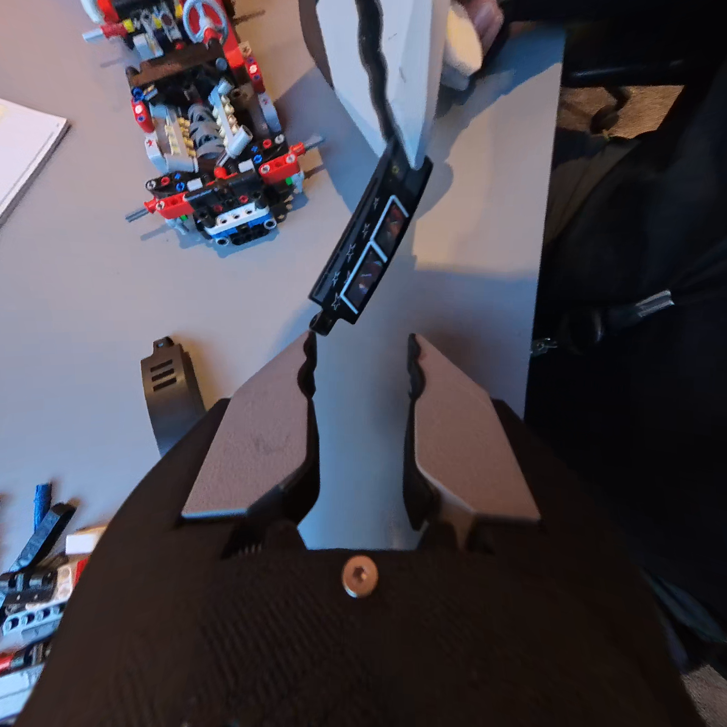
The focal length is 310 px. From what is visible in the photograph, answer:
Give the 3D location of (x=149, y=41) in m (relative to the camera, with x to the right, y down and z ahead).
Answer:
(-0.149, -0.224, 0.213)

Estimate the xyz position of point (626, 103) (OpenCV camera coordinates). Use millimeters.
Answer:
(811, -803, 942)

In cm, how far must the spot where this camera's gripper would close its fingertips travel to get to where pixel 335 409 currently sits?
4.9

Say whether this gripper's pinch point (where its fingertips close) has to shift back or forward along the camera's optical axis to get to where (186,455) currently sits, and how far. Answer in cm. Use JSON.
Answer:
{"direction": "back", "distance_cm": 7.7}

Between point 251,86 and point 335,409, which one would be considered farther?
point 251,86

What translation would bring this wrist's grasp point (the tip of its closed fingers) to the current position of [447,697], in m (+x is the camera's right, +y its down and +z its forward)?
(0.011, 0.057, -0.114)

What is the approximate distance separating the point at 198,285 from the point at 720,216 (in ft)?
0.901

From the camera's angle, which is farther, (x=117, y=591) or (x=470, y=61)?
(x=470, y=61)

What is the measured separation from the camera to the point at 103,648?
4.5 cm

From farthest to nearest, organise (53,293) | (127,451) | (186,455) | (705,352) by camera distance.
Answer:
(53,293) > (127,451) > (705,352) > (186,455)

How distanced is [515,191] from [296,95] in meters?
0.173

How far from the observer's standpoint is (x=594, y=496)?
7.22 inches

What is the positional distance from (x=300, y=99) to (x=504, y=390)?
0.249 metres

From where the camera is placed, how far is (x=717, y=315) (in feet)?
0.434

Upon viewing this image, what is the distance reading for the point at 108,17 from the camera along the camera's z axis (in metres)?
0.185

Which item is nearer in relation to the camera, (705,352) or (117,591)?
(117,591)

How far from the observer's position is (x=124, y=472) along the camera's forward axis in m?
0.171

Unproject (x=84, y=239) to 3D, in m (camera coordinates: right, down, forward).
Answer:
(-0.188, -0.084, 0.206)

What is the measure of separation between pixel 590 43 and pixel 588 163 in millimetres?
83

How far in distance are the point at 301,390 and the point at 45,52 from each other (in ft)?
1.246

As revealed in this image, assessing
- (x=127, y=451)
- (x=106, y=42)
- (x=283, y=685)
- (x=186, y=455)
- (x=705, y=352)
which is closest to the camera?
(x=283, y=685)

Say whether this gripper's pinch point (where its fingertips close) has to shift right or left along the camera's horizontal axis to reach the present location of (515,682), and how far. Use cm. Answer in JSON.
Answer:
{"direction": "right", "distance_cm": 2.0}

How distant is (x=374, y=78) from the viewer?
0.436 ft

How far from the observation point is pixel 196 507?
0.064 meters

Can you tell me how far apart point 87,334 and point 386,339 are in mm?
186

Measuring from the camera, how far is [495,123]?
21.1cm

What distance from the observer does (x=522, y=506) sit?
0.064m
